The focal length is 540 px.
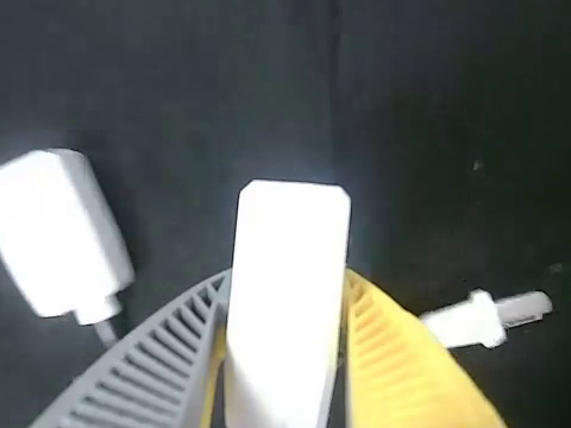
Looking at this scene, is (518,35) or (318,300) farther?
(518,35)

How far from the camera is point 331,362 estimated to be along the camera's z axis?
0.366 ft

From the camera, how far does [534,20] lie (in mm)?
156

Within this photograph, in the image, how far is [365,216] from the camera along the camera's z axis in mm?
171

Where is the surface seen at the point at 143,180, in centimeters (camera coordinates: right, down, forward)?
(-4.6, -1.1, 17.6)

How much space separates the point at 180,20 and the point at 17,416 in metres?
0.148

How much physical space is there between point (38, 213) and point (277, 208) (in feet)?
0.286

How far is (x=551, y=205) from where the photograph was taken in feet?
0.540

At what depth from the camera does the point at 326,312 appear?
0.111 meters

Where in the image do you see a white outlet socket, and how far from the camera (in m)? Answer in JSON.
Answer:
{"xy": [289, 234], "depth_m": 0.110}

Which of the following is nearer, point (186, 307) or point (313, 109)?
point (186, 307)

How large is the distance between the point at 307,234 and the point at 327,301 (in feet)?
0.046

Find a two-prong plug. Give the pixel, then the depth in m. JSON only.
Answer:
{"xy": [48, 232], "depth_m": 0.161}

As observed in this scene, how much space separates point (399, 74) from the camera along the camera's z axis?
0.163 m

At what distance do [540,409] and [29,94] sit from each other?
193mm

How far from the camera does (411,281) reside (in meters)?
0.173

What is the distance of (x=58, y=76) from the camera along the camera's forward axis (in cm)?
17.3

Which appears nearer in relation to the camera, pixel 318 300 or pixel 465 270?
pixel 318 300

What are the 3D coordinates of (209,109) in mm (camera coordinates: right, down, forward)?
(-24, -33, 170)
